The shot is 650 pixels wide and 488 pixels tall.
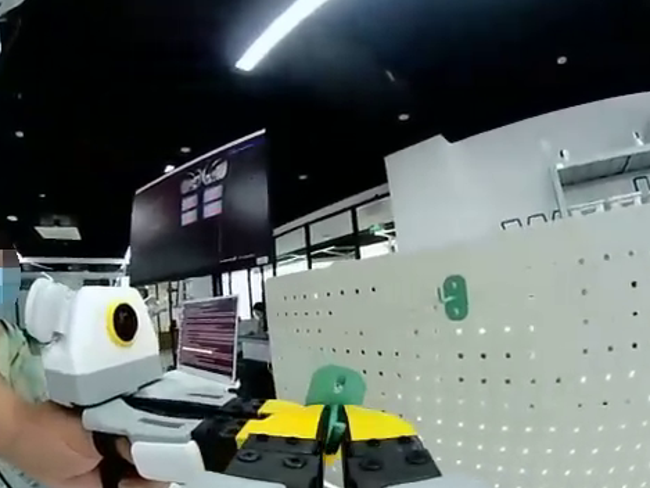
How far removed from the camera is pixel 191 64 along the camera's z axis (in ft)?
6.021

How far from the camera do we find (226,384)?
26.50 inches

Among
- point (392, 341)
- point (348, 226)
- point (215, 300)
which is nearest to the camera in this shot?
point (392, 341)

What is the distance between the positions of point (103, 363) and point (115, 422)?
33 mm

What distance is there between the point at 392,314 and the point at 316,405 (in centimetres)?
22.7

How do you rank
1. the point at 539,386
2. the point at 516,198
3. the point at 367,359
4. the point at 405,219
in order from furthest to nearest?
the point at 405,219, the point at 516,198, the point at 367,359, the point at 539,386

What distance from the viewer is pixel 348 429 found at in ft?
0.272

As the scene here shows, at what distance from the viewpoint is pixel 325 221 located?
4674 mm

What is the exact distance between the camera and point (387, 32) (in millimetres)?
1760

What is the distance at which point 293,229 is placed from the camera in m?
5.109

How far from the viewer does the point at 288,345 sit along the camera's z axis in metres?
0.455

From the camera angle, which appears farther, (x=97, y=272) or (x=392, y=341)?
(x=97, y=272)

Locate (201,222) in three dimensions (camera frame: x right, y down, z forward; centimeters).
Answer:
(-33.2, -6.2, 74.3)

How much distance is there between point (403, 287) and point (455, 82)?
2.646 m

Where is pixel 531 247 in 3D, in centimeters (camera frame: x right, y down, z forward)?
(18.2, -0.1, 21.3)

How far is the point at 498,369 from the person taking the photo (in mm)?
223

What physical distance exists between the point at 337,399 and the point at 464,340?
0.194m

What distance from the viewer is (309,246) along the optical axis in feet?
15.856

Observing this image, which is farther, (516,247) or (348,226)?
(348,226)

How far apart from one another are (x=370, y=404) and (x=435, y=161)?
9.434 ft

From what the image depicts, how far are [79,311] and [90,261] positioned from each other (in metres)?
6.338

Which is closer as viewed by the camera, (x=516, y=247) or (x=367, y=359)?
(x=516, y=247)

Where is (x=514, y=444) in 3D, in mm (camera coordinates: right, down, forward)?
(187, 191, 191)
